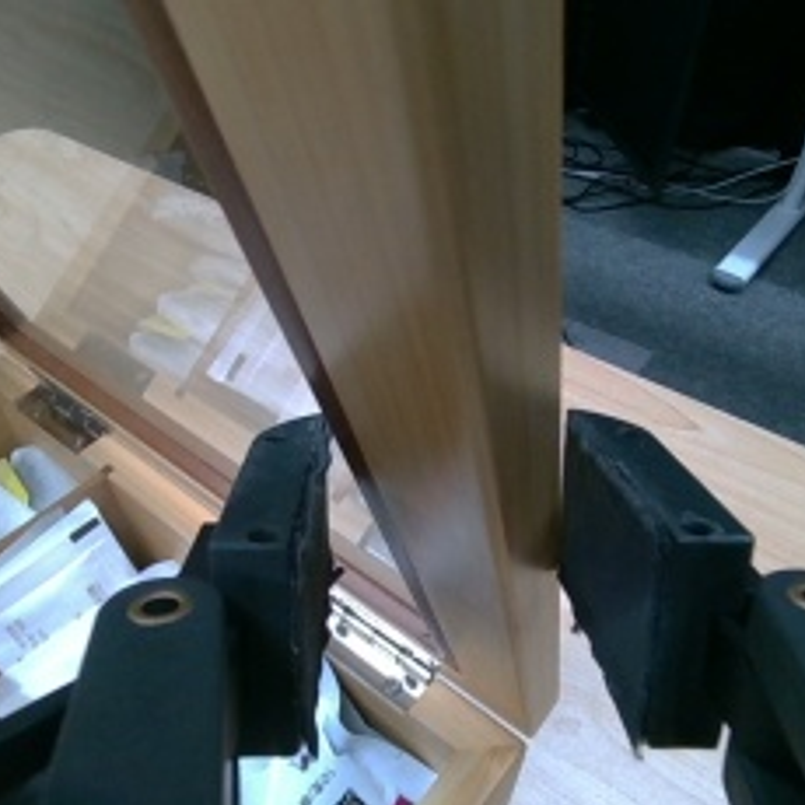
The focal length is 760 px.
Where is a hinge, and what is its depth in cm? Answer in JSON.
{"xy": [376, 652], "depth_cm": 19.7}
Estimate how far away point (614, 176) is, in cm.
188.2
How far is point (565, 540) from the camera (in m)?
0.101
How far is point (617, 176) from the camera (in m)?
1.885
